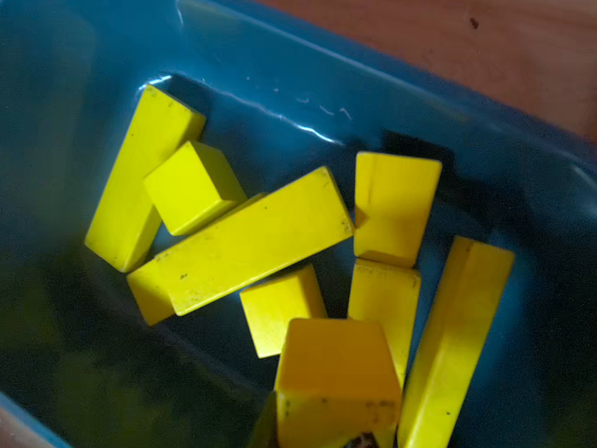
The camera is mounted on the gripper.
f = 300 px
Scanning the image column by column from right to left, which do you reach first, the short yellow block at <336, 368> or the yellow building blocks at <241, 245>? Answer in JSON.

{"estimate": "the short yellow block"}

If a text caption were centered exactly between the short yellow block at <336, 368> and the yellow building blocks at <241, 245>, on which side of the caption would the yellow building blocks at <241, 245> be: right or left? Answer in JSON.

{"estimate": "left"}

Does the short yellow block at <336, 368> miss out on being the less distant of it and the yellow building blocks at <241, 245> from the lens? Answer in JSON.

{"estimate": "no"}

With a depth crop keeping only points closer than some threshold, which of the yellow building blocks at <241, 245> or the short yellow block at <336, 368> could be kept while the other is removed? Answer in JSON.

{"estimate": "the short yellow block"}

